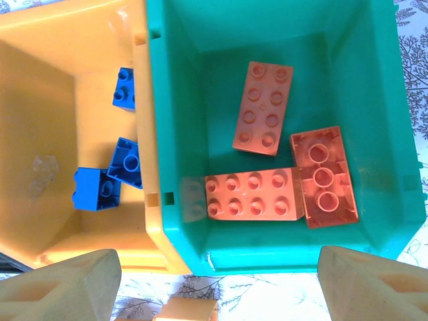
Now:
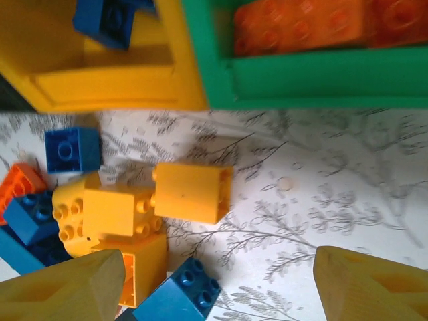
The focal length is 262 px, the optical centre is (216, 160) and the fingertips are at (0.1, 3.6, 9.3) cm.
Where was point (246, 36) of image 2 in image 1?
[216, 203]
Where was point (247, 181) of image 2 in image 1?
[231, 312]
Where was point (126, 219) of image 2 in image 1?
out of view
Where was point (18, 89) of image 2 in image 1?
[29, 266]
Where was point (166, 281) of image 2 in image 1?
out of view
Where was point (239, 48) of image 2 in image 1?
[211, 213]
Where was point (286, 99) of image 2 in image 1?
[255, 270]
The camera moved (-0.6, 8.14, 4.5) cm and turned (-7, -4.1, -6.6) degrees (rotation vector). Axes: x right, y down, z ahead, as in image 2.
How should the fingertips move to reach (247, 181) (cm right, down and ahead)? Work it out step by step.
In image 1: (231, 312)
Lens distortion: small
With the camera's turn undone = (231, 312) rotated by (7, 4.1, 6.6) degrees = (234, 274)
Disparity in y = 274 - 181 = 93 px
Pixels from centre = 274 - 160 = 114 px
Depth = (focal length * move down - pixels from centre * move ahead) / disparity = (262 * 8.14 - 114 * 4.5) / 93 = (2132.68 - 513) / 93 = 1619.68 / 93 = 17.4 cm
Right of the camera = (x - centre x) * depth / focal length = (247 - 216) * 17.4 / 262 = 2.1 cm
Down from the camera = (y - centre y) * depth / focal length = (181 - 160) * 17.4 / 262 = 1.4 cm
Offset = (right, down, depth) - fingertips = (2.1, 1.4, 17.4) - (0.1, 3.6, 9.3) = (2.0, -2.2, 8.1) cm
Between the fingers? no
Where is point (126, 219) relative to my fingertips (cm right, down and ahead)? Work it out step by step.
In image 1: out of view, so can't triangulate
Depth by eye: about 16.0 cm
Right of the camera = (x - centre x) * depth / focal length = (126 - 216) * 16.0 / 262 = -5.5 cm
Down from the camera = (y - centre y) * depth / focal length = (219 - 160) * 16.0 / 262 = 3.6 cm
Offset = (right, down, depth) - fingertips = (-5.5, 3.6, 16.0) - (0.1, 3.6, 9.3) = (-5.6, 0.0, 6.7) cm
Between the fingers? no
